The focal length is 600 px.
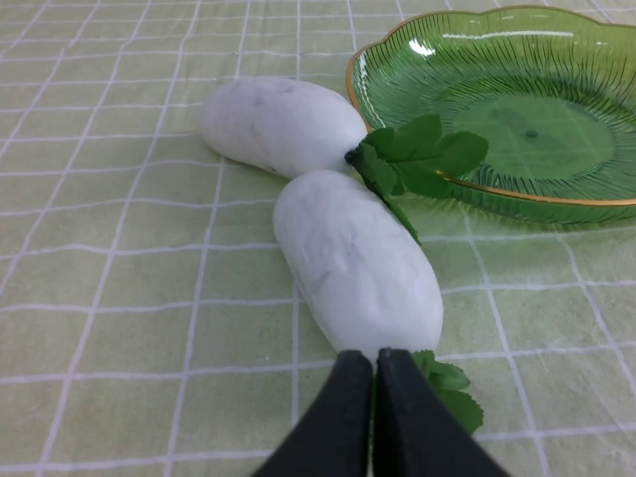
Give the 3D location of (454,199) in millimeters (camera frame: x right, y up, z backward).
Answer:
(75, 22, -325)

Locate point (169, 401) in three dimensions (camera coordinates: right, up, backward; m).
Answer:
(-0.061, -0.068, -0.255)

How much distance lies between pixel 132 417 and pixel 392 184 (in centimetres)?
15.1

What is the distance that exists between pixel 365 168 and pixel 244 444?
13.9cm

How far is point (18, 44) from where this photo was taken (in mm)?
521

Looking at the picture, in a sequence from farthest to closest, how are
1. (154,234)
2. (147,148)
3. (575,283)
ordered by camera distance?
(147,148)
(154,234)
(575,283)

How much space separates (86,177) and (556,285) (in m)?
0.280

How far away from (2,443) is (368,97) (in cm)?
27.4

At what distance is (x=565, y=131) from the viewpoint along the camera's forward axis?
0.397 metres

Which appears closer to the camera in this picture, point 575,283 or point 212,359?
point 212,359

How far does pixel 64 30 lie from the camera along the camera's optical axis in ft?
1.773

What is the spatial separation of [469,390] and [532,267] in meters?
0.086

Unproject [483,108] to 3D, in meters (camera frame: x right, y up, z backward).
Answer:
(0.118, 0.093, -0.421)

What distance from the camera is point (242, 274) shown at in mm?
309

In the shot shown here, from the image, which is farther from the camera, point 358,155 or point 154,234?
point 154,234

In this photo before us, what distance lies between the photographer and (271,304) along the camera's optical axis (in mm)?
293

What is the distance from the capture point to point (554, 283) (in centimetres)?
29.3

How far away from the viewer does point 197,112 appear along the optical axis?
0.434 m

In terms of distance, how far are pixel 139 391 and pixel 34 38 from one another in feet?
1.291

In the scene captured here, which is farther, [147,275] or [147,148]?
[147,148]

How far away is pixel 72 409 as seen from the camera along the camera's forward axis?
25.4 cm

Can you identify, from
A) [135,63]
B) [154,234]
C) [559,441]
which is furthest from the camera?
[135,63]

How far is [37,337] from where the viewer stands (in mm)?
284
